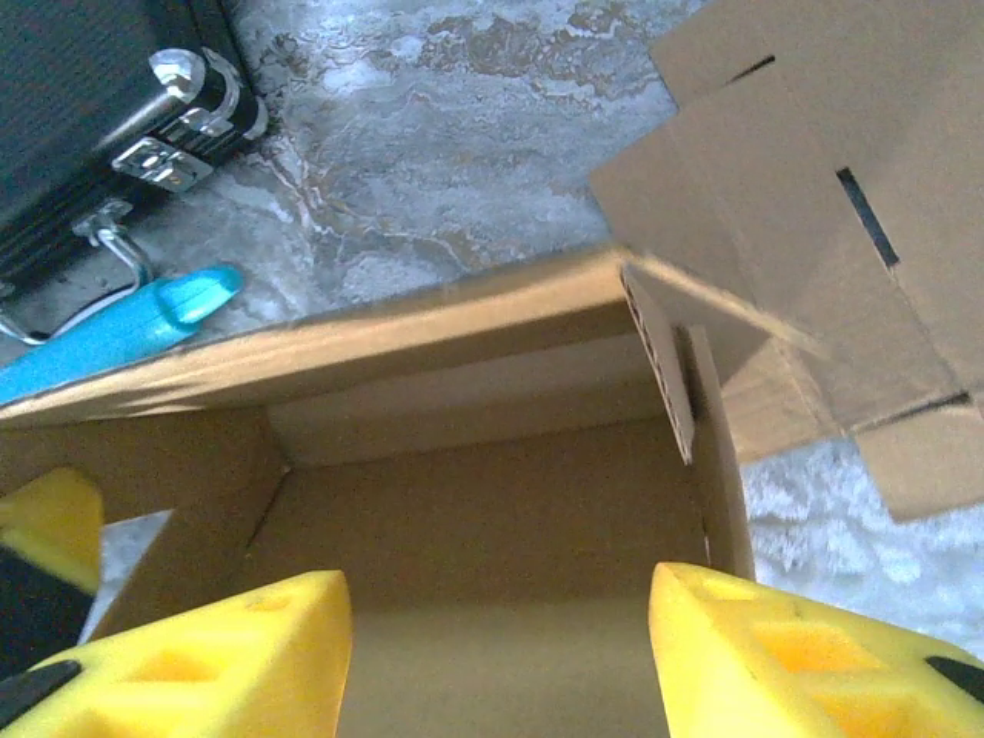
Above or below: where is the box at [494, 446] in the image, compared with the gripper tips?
above

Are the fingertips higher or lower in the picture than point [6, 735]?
higher

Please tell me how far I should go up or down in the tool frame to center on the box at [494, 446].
0.069 m down

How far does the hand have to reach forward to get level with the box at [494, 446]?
0.152 m

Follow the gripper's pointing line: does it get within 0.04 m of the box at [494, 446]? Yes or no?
no

